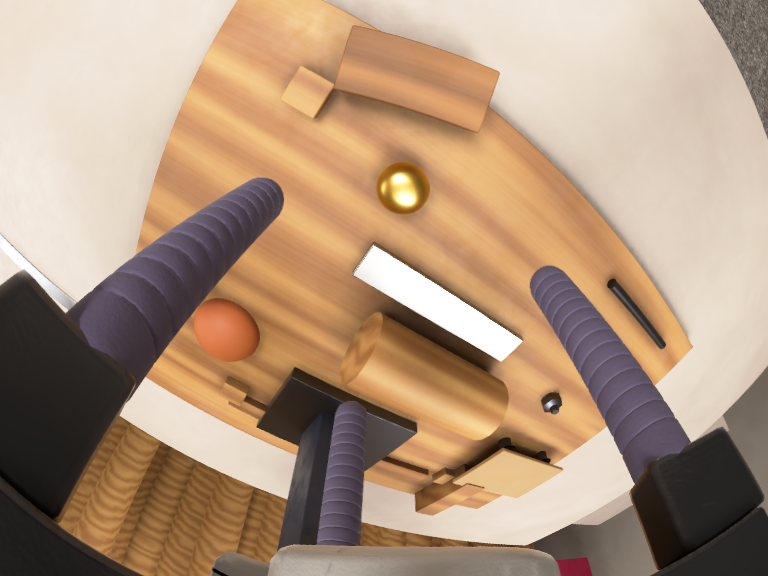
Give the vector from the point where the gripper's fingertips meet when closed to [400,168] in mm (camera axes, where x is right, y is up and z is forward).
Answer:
(13, 118, 157)

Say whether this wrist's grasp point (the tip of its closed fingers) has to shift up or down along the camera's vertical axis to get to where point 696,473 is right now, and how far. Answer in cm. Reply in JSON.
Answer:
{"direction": "down", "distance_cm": 3.1}

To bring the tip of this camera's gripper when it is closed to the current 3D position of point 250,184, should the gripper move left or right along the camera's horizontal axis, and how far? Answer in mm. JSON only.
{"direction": "left", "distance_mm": 45}

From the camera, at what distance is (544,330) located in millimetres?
423

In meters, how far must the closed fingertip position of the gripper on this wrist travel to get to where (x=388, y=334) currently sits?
0.214

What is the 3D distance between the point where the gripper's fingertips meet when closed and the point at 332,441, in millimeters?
70

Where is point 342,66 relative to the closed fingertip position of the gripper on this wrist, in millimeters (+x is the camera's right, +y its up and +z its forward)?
(-37, 190, 93)

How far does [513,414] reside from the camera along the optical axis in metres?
0.512

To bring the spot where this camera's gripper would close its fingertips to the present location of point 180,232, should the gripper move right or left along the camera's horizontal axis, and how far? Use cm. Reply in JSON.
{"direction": "left", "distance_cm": 4.5}

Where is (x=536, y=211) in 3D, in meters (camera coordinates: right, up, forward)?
(0.170, 0.085, 0.342)

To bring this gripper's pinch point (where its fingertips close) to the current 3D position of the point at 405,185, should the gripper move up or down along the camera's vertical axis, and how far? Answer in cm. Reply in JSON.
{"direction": "up", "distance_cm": 10.2}

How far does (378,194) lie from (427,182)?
0.158 feet

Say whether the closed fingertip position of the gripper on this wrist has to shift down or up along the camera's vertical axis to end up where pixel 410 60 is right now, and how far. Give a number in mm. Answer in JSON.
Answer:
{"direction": "up", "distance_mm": 193}

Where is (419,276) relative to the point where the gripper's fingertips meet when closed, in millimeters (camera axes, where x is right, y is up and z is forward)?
(37, 20, 234)

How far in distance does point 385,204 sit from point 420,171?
46 mm

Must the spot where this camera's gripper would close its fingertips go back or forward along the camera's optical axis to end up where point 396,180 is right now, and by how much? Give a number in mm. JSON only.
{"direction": "forward", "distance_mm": 158}

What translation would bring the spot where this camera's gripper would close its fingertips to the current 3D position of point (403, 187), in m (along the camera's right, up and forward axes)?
(0.016, 0.101, 0.161)

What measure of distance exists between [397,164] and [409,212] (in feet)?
0.158

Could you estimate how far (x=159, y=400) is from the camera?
1.856 feet

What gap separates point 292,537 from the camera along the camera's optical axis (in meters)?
0.317
